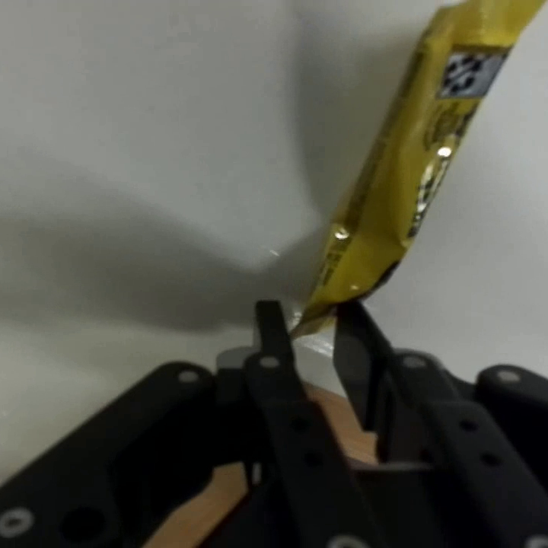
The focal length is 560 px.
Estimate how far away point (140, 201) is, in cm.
14.9
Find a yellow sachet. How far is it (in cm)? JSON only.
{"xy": [401, 176], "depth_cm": 13.6}
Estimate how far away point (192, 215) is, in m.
0.15
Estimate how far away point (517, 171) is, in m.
0.16
